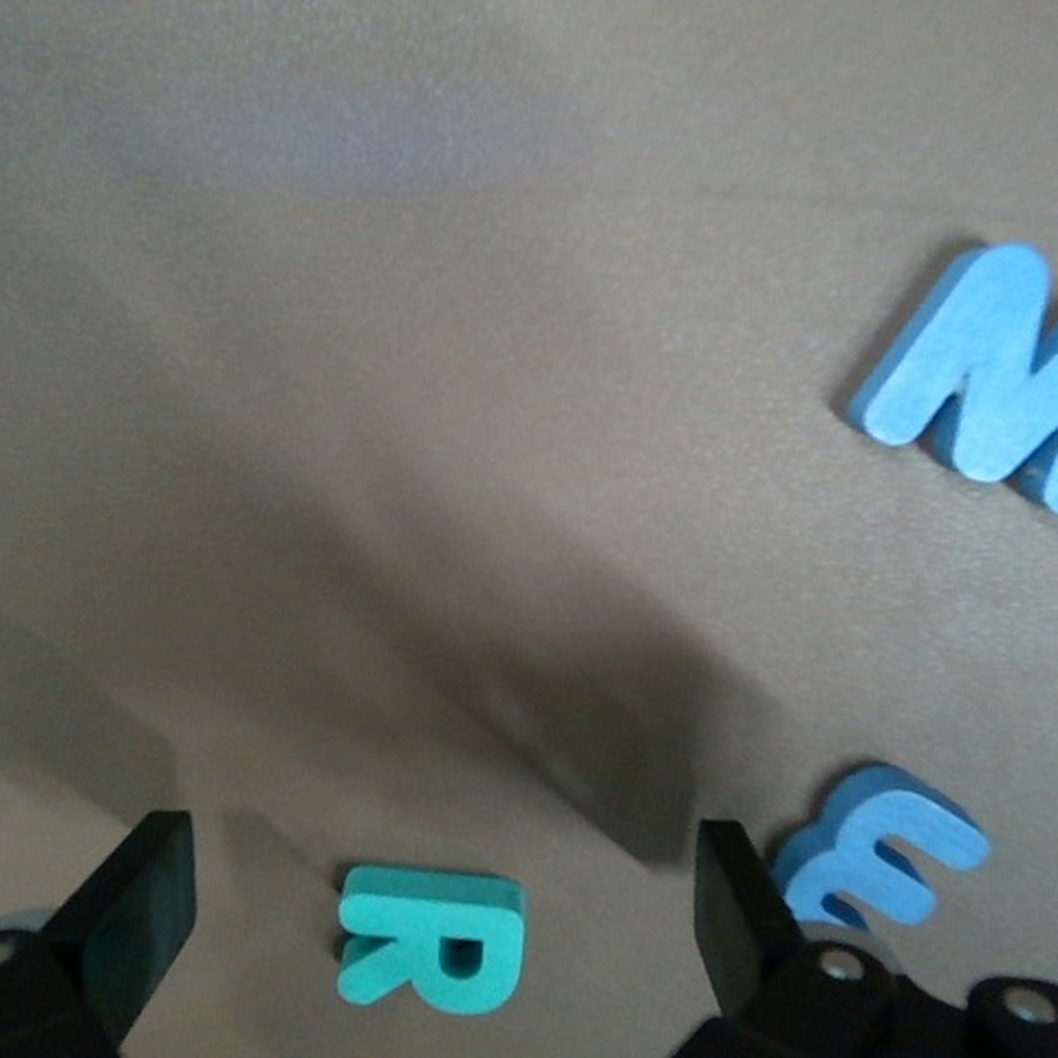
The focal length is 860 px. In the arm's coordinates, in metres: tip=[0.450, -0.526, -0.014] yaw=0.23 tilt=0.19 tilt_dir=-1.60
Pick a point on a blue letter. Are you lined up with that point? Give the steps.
Blue letter: pixel (1050, 408)
Spot straight below the gripper: (447, 861)
Offset right in the image ~ 0.093 m
Offset up in the image ~ 0.088 m
Image right, in the arm's axes = (cos(yaw), sin(yaw)) = (cos(0.23), sin(0.23)) = (0.974, 0.228)
Image up, in the arm's axes = (-sin(yaw), cos(yaw)) = (-0.228, 0.974)
Move = offset right * image right + offset up * image up = 0.093 * (0.974, 0.228) + 0.088 * (-0.228, 0.974) = (0.071, 0.107) m
Goal = tip + move = (0.450, -0.526) + (0.071, 0.107) = (0.521, -0.419) m
Length of the move = sqrt(0.071**2 + 0.107**2) = 0.128 m
Lined up (within 0.02 m)? 0.128 >= 0.02, so no
